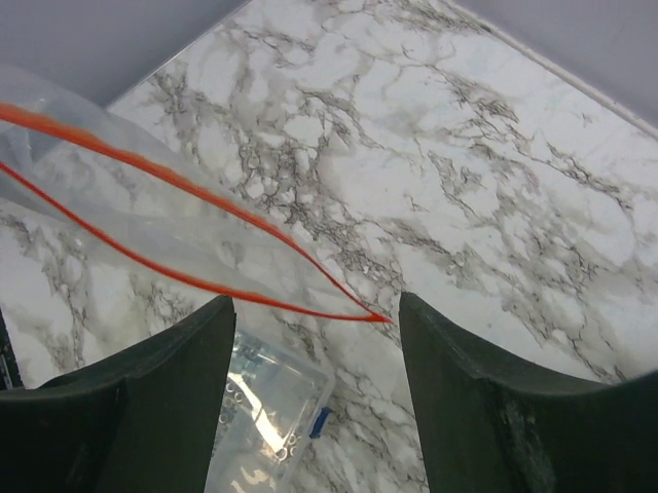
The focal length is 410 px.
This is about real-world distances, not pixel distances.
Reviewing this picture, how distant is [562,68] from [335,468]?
0.486 metres

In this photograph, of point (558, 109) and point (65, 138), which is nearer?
point (558, 109)

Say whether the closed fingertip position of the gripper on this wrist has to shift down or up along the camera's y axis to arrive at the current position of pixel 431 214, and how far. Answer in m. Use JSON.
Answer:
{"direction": "up", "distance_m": 0.056}

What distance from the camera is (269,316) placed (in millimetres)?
428

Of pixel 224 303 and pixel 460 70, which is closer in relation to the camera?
pixel 224 303

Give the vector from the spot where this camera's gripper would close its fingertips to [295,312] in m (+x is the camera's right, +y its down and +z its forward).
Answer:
(-0.032, 0.047, 0.273)

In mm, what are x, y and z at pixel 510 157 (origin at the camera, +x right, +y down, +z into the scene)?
(190, -97, 427)

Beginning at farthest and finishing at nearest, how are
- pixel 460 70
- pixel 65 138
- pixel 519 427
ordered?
pixel 65 138, pixel 460 70, pixel 519 427

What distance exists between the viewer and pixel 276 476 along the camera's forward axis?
360 mm

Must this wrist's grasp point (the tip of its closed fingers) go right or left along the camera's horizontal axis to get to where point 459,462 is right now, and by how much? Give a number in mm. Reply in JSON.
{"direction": "right", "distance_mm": 31}

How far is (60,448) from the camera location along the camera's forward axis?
0.182 ft

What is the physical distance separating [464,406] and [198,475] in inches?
2.98

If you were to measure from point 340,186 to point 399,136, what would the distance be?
0.298 ft

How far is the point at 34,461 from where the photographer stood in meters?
0.054

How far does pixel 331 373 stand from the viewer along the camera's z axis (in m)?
0.388

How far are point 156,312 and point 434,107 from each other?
40.1 centimetres

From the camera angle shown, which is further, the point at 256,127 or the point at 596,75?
the point at 256,127

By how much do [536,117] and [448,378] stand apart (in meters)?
0.437

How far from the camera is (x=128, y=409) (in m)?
0.071

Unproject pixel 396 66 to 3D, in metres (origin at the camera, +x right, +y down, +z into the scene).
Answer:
(0.081, -0.230, 0.506)

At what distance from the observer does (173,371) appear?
0.091m

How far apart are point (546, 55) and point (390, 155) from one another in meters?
0.215

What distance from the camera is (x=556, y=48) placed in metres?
0.448

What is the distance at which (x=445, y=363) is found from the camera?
8.7 centimetres

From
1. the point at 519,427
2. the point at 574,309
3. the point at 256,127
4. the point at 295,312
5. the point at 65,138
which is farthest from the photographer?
the point at 65,138

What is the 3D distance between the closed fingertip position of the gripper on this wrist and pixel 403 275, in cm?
27.2

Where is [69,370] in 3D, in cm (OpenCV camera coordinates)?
(-30.5, 14.1, 46.3)
